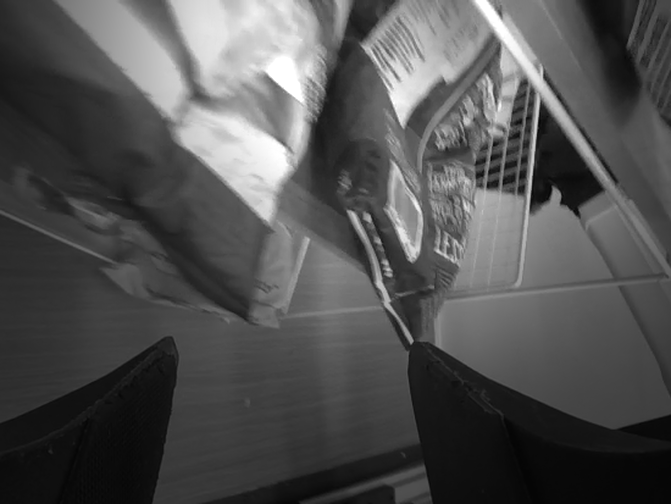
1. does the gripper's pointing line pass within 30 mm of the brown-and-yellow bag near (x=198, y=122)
No
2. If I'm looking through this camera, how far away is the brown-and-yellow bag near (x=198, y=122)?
168 mm
